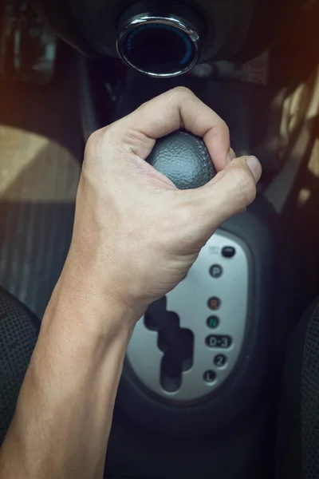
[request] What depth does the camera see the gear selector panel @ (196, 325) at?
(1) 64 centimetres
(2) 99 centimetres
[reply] 1
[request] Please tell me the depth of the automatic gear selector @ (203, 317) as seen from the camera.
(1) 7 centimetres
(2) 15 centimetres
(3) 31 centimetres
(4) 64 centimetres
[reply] 4
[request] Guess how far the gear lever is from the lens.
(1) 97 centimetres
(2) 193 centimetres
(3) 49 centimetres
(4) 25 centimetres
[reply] 3
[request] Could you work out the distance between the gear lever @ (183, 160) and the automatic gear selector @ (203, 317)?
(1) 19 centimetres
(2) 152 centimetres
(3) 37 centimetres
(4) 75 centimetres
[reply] 1
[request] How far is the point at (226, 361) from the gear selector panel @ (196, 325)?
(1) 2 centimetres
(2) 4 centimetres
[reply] 2
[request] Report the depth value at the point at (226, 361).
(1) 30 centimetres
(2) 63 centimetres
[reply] 2
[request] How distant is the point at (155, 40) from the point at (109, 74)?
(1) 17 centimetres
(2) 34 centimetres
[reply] 1
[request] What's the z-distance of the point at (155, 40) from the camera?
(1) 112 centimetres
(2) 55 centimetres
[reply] 2
